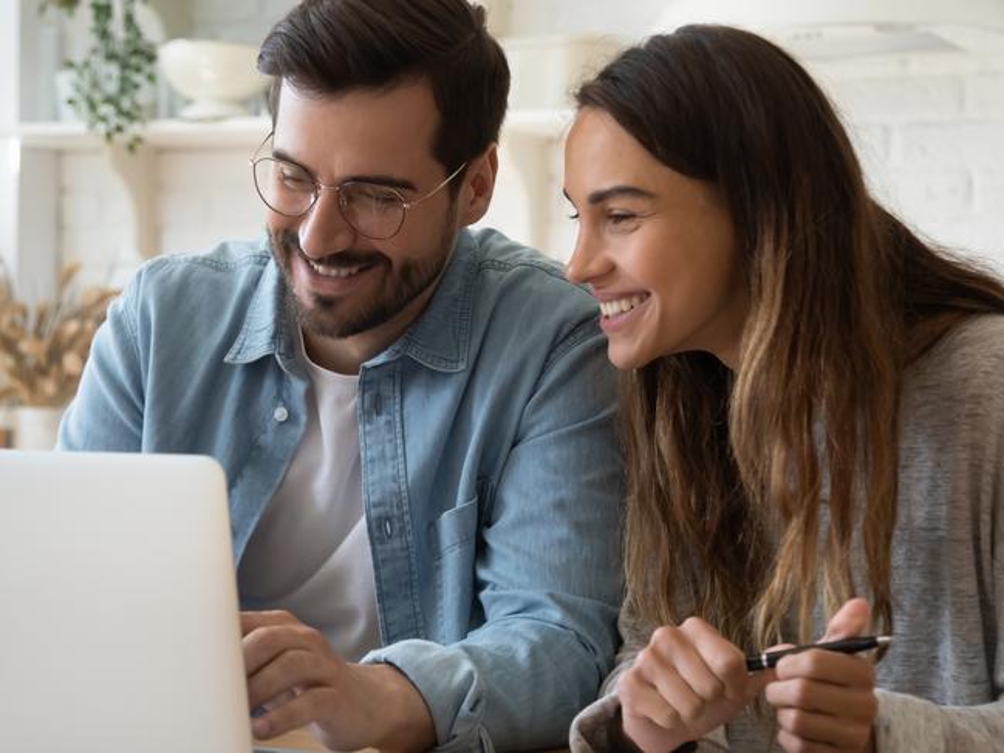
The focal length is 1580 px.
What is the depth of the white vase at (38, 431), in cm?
258.6
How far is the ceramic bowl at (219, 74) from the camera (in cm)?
266.0
